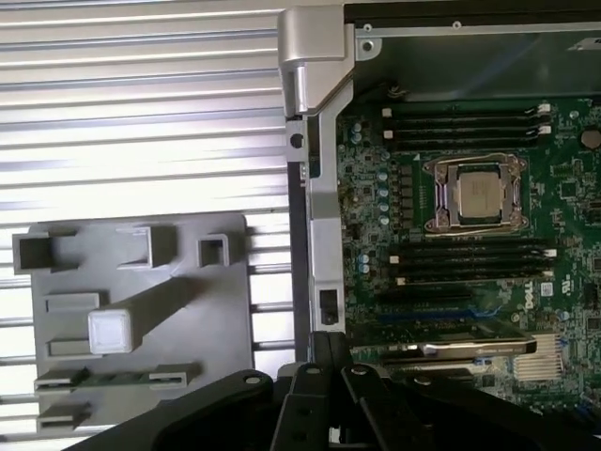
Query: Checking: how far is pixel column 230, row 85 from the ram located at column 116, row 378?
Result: 31.4 centimetres.
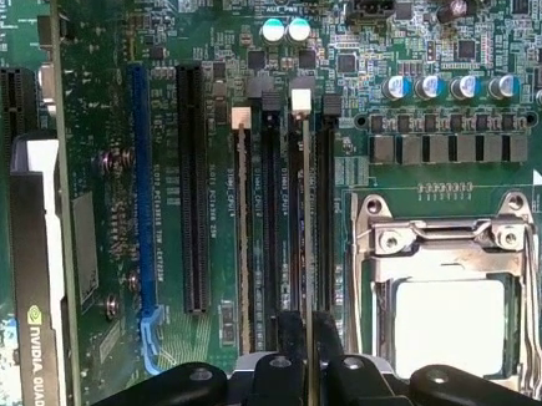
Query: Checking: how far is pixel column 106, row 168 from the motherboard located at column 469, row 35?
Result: 14.0 centimetres.
